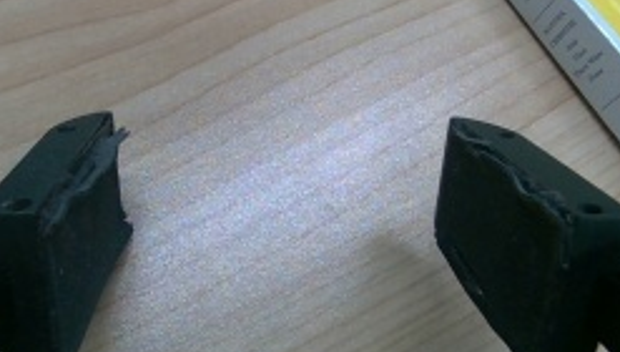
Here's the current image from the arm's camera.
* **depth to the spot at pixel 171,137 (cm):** 11.4
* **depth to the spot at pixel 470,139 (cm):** 9.2
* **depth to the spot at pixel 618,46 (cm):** 13.4
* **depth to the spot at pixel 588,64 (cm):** 14.0
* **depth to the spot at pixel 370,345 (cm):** 10.5
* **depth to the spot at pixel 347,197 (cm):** 11.8
